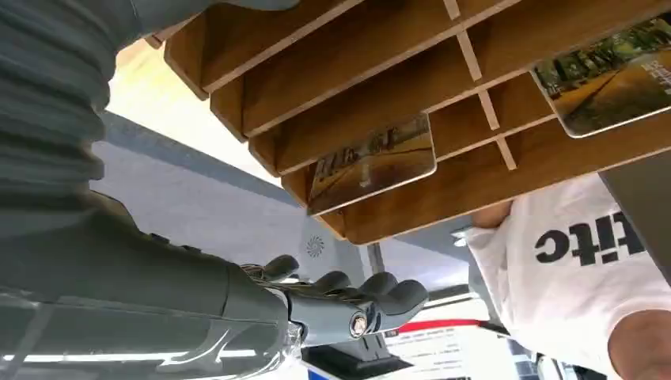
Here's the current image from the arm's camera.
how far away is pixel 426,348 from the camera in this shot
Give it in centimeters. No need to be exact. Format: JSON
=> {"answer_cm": 709}
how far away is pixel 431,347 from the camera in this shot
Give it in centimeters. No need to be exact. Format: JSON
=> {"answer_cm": 704}
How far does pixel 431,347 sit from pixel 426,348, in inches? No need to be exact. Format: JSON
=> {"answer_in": 5}
